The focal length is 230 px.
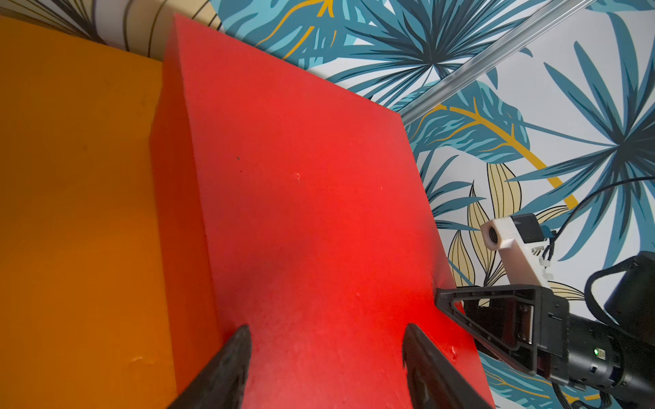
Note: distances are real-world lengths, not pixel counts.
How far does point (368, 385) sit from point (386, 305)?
50mm

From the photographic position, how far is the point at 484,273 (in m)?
0.56

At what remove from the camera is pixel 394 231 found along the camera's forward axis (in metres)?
0.21

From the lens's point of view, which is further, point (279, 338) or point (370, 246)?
point (370, 246)

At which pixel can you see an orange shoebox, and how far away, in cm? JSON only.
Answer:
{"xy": [70, 212], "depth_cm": 15.7}

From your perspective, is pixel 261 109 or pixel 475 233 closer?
pixel 261 109

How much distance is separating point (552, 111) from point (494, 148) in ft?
0.35

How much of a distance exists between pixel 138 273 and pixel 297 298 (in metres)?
0.13

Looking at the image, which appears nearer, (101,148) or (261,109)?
(261,109)

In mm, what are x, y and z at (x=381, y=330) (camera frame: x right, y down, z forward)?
(38, 82, 159)

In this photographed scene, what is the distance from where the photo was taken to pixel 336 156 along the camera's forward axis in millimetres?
193

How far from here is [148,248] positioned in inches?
7.01

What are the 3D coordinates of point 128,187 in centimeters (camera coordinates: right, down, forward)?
(-15.8, -1.2, 18.2)

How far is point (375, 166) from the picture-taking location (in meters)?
0.23

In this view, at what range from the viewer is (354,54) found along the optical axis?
370 mm

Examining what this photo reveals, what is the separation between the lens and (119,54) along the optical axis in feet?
0.68

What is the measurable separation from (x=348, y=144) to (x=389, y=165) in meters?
0.06

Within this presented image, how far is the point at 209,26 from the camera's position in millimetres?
249
